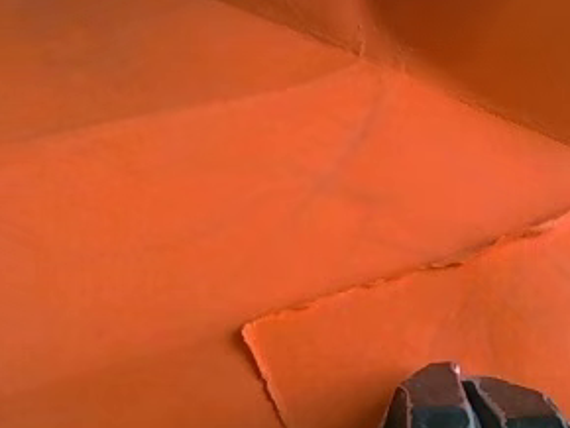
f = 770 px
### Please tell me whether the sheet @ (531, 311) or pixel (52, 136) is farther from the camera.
Pixel (52, 136).

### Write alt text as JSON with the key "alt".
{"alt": "Overlapping orange sheet-like material with rough edges, and dark gripper tips at the bottom of the view"}

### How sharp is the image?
It is a little soft and low in detail, though the main edges and folds are visible.

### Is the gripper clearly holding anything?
No, nothing is clearly held

